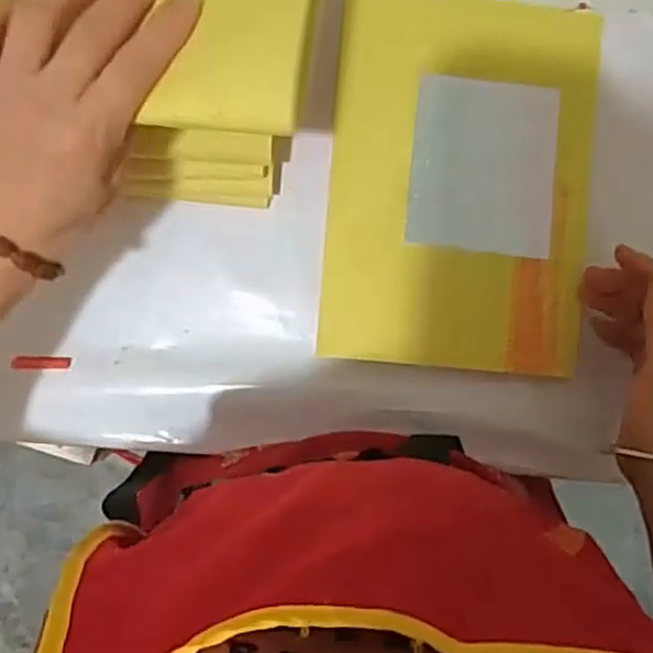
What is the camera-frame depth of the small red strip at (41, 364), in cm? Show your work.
Edges: (10, 363), (71, 363)
Real size across the view ≈ 3.6 cm
Size in the image = 71 - 10 = 61 px
Focal length ≈ 710 px
Distance from the camera = focal length * real size / size in the image = 710 * 3.6 / 61 = 41.9 cm
